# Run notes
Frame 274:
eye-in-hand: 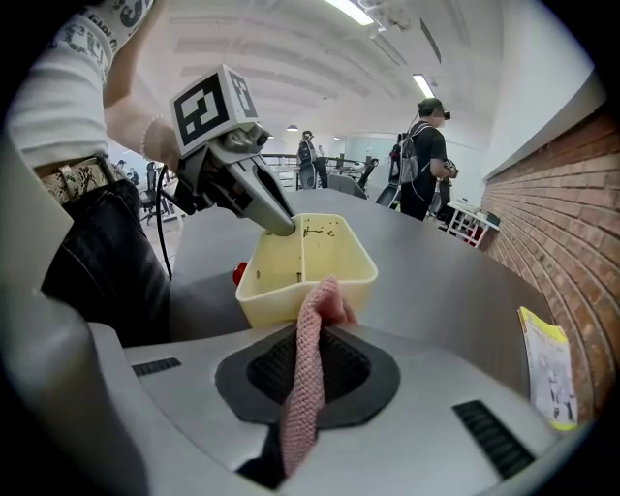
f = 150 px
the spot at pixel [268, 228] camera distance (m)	0.159
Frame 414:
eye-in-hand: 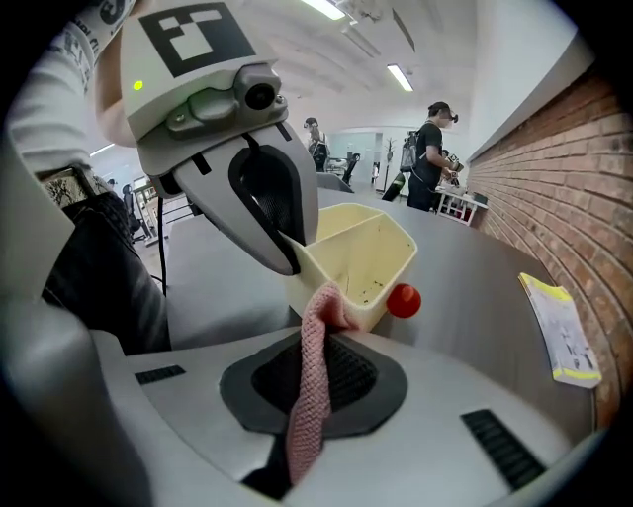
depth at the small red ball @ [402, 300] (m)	0.127
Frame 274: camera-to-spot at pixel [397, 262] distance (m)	0.288
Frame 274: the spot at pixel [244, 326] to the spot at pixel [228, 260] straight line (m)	0.148
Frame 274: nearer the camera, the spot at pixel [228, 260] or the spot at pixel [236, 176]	spot at pixel [236, 176]
